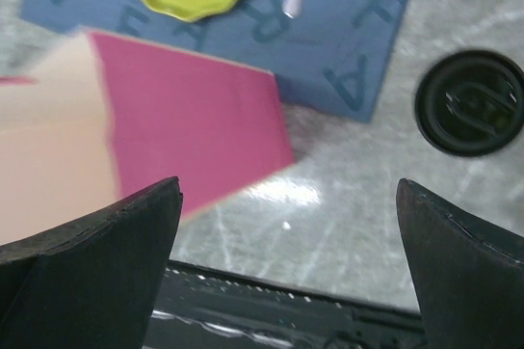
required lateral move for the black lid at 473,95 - right
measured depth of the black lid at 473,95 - 293 millimeters
